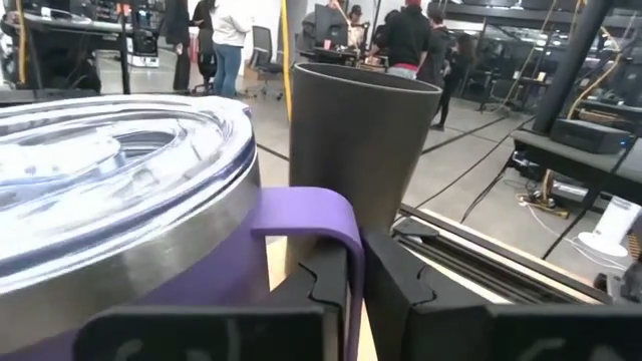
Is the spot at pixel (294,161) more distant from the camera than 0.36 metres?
No.

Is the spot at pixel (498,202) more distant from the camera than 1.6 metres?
Yes.

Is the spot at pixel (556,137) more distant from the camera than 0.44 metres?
Yes.

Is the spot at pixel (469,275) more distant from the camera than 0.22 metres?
Yes.

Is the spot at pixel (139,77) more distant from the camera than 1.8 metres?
Yes.

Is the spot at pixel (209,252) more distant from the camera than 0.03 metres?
Yes.

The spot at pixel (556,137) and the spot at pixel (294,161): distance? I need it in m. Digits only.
0.837

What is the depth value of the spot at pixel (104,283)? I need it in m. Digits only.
0.065

